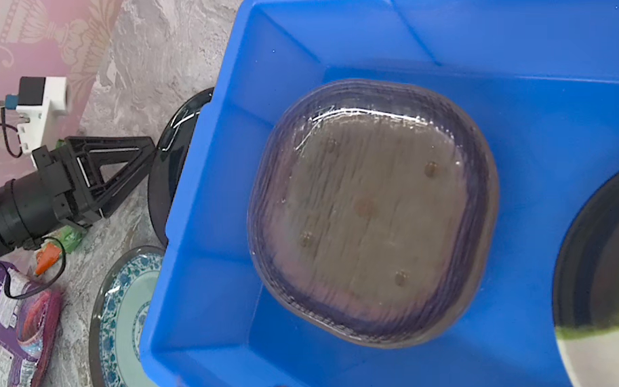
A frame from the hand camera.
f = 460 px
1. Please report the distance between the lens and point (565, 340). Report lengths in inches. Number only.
9.2
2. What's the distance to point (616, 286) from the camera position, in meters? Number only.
0.236
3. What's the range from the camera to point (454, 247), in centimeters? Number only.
27.0
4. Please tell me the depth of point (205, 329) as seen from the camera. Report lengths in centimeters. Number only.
31.8
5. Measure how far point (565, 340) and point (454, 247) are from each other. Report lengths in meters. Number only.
0.060
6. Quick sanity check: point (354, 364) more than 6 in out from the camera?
yes
